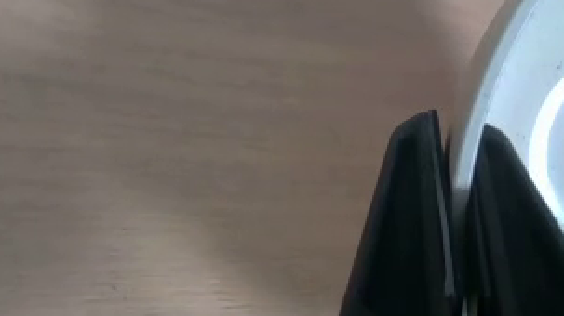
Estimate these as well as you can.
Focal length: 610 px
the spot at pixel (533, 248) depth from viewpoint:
8cm.
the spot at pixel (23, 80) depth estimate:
18cm.
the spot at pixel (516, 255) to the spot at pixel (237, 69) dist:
14cm.
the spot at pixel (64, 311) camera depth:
17cm.
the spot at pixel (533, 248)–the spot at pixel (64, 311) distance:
13cm.
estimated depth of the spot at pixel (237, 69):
21cm.
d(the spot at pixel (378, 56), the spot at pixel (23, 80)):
12cm.
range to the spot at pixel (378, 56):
23cm.
